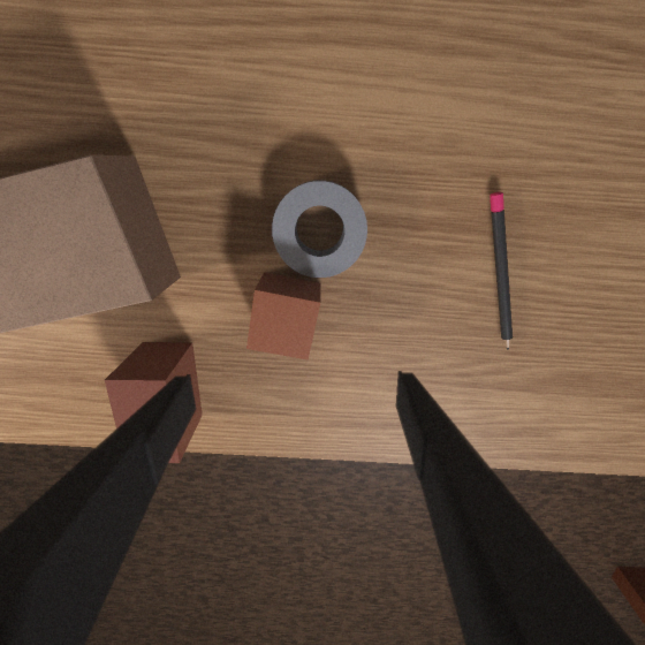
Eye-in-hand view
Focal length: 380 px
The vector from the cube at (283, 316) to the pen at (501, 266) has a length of 15.3 centimetres.
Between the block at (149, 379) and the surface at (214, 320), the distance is 6.4 centimetres.
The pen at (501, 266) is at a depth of 26.0 centimetres.
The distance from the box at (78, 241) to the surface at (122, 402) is 10.4 centimetres.
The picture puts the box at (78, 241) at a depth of 20.9 centimetres.
